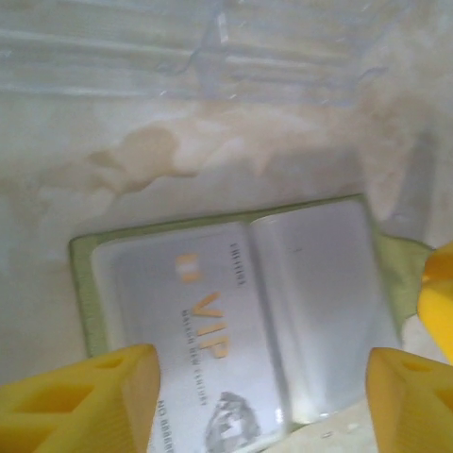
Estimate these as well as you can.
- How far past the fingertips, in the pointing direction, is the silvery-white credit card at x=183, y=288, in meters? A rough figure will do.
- 0.06 m
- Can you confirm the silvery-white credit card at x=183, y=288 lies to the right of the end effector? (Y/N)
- N
